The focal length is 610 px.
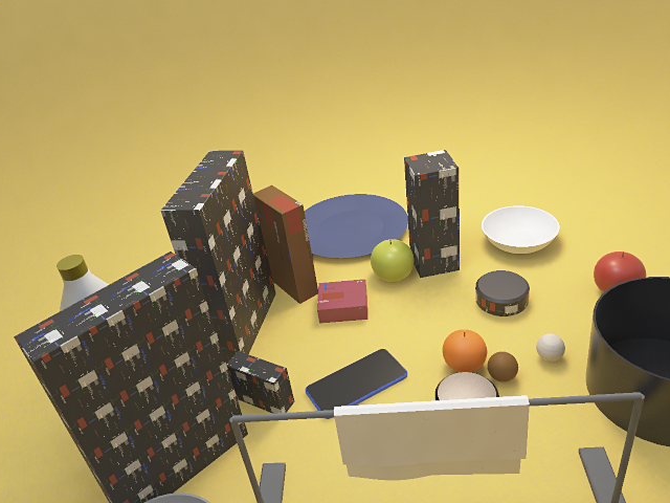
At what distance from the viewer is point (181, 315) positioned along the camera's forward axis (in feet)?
2.27

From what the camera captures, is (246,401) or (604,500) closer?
(604,500)

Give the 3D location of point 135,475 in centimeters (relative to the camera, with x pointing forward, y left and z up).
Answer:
(72.9, 24.1, -27.0)

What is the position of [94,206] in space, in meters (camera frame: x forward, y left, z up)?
(1.471, 0.585, 0.108)

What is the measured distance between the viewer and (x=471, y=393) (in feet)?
2.68

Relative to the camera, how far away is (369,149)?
5.061 ft

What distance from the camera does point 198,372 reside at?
29.20 inches

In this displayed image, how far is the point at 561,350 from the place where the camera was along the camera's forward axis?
34.25 inches

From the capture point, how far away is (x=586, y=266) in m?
1.06

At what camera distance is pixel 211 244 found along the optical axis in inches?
33.04

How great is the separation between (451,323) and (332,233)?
0.35m

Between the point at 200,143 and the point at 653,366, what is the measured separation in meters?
1.28

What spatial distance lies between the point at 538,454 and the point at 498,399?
226 millimetres

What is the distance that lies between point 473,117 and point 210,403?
1.14 metres

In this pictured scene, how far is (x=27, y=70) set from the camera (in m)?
2.57

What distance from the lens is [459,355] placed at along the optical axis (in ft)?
2.82

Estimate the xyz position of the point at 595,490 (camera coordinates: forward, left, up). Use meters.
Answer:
(0.708, -0.302, -0.278)

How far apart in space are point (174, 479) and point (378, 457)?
0.982 ft

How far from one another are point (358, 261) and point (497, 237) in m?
0.27
